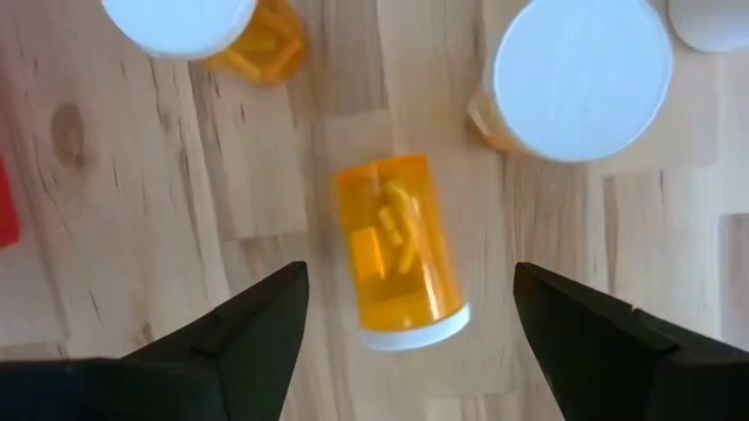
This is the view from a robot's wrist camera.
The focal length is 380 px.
> Printing this photo line by line beginning at the top, would the round white cap at (583, 62) start printing later than the orange pill bottle at (414, 310)?
no
> If this photo were flipped horizontally, left to right, would the orange pill bottle at (414, 310) be on the right or left side of the round white cap at (583, 62)?
right
> If the round white cap at (583, 62) is towed to the right on screen, is it being pulled toward the orange pill bottle at (414, 310)?
no
